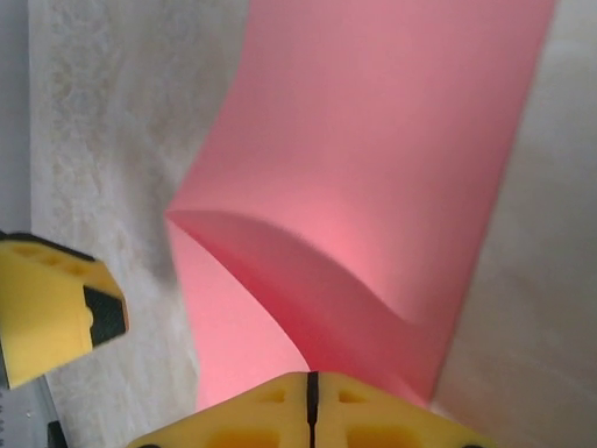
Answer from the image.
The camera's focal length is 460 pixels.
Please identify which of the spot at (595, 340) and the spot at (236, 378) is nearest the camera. the spot at (595, 340)
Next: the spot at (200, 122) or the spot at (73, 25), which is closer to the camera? the spot at (200, 122)
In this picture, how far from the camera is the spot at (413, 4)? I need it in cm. about 10 cm
